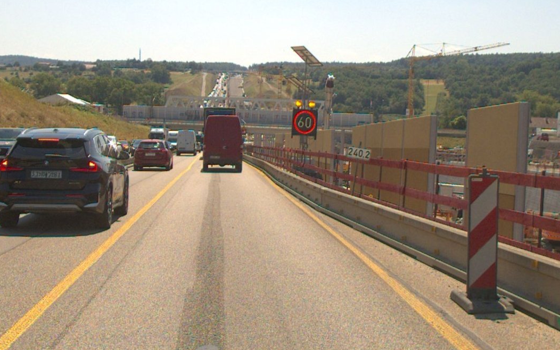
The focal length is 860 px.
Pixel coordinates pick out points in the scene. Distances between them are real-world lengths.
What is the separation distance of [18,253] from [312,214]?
8.11 metres

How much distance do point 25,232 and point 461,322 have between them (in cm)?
823

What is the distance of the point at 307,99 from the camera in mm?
47164

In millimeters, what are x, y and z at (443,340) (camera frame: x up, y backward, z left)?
(-1221, -6816, -1268)

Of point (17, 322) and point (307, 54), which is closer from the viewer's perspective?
point (17, 322)

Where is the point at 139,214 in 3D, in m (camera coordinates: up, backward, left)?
(-0.76, -17.13, 2.82)

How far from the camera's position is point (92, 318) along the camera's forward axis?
723cm

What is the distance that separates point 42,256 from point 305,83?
3727 cm

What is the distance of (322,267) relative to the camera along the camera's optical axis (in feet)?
34.5

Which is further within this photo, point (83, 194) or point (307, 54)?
point (307, 54)

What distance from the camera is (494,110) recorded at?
26.3m

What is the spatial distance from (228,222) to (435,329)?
8.88 metres

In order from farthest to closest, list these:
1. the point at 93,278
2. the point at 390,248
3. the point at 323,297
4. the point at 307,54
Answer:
the point at 307,54
the point at 390,248
the point at 93,278
the point at 323,297

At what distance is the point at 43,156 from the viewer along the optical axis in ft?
42.4

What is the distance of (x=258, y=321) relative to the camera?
7277 millimetres

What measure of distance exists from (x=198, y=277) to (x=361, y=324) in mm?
2685

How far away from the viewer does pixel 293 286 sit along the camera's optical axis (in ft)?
30.0

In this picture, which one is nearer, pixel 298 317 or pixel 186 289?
pixel 298 317

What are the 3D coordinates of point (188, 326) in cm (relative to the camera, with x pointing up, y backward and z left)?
(-119, -713, 76)

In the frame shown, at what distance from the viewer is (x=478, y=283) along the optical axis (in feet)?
27.2

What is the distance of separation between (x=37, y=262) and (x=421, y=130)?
26.8 meters

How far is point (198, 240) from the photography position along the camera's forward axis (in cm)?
1299

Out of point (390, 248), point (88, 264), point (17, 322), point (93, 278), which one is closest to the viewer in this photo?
point (17, 322)
